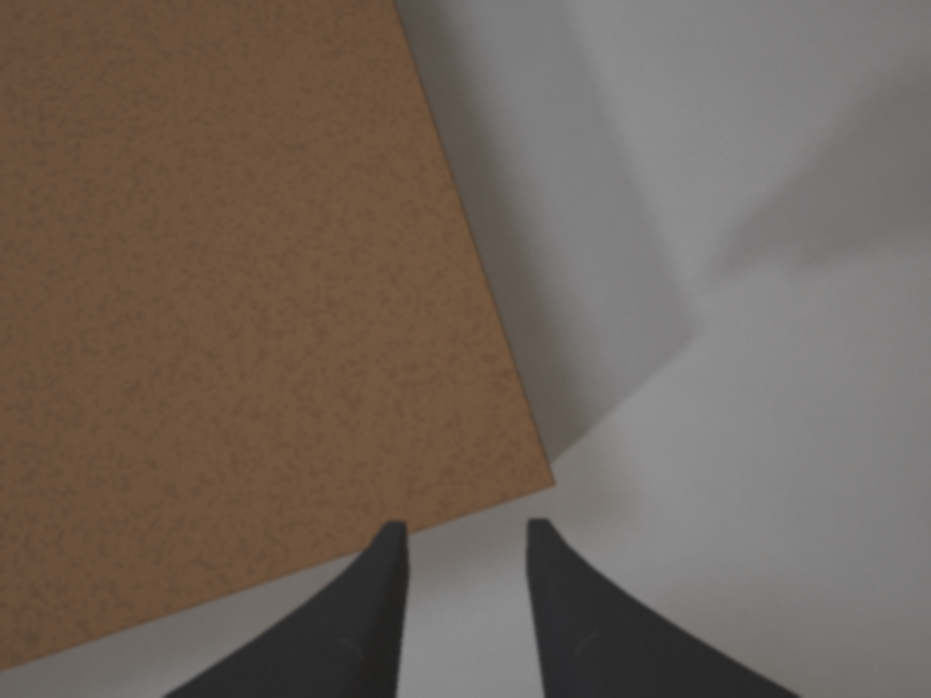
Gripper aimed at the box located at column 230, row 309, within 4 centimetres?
no

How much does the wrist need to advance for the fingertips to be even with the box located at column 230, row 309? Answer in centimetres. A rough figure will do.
~4 centimetres

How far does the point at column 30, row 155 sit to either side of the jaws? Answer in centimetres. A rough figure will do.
left: 11 centimetres

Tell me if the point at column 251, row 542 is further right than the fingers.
no

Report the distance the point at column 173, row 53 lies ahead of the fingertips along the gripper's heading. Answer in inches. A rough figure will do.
~3 inches

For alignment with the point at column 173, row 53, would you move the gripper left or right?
left

